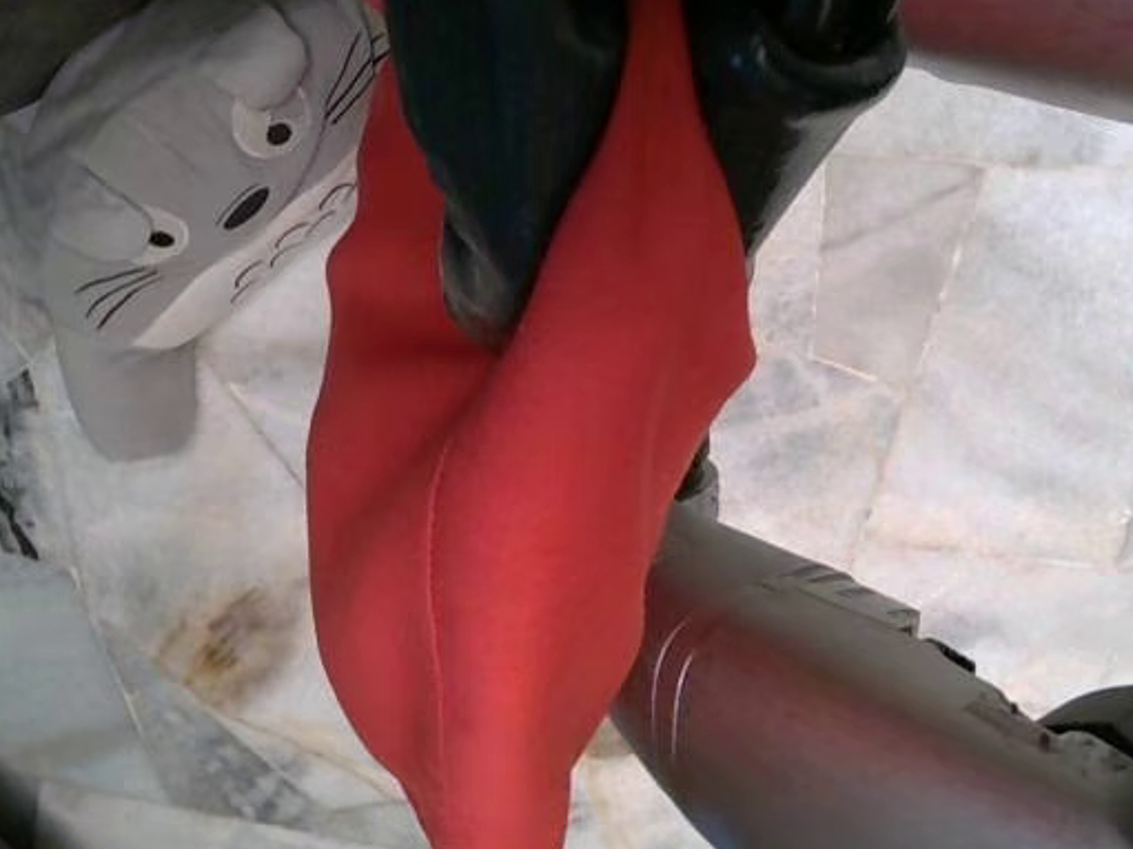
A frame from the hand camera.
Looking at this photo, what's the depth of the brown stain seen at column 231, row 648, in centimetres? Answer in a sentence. In camera coordinates, the brown stain seen at column 231, row 648 has a depth of 91.3 centimetres.
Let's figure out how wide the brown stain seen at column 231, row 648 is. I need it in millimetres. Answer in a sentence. The true width of the brown stain seen at column 231, row 648 is 94 millimetres.
